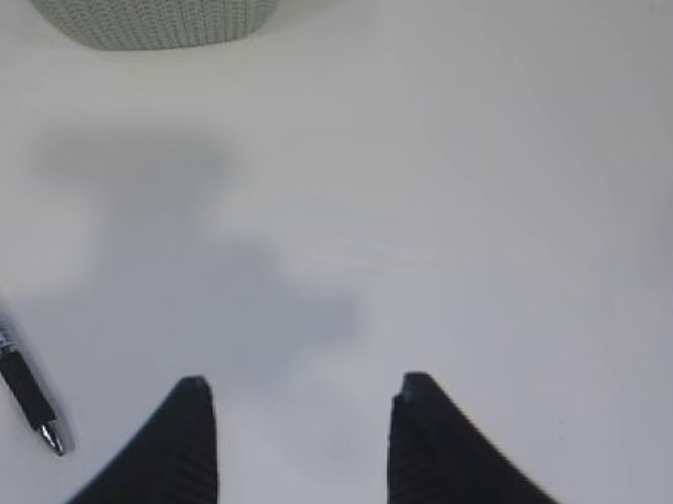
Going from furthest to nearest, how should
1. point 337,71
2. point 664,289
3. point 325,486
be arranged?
1. point 337,71
2. point 664,289
3. point 325,486

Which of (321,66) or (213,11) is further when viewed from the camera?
(321,66)

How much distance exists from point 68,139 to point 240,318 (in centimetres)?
13.6

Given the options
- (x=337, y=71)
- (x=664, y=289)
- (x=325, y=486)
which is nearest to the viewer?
(x=325, y=486)

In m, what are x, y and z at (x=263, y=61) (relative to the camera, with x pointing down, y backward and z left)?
(-0.107, -0.419, 0.041)

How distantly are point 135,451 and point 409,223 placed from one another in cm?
31.3

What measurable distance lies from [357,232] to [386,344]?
6.0 centimetres

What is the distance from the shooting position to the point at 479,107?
1.369 ft

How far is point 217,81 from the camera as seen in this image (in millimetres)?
413

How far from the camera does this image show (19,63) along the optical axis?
409 mm

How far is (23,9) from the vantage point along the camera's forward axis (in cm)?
41.9

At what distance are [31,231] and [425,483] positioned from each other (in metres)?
0.333

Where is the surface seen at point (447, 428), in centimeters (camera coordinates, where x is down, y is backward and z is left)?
(2.3, -9.8, -1.4)

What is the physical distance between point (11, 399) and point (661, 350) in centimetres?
31.7

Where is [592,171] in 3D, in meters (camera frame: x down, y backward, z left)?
(-0.043, -0.409, -0.137)

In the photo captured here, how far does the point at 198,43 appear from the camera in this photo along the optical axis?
0.413 meters

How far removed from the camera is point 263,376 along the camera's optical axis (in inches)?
14.41

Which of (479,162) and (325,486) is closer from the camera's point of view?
(325,486)

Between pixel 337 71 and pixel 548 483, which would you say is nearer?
pixel 548 483

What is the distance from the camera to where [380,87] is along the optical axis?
1.371 feet

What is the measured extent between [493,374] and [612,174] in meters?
0.129

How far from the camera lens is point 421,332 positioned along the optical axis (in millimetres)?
377

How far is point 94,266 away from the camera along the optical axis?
1.238 feet
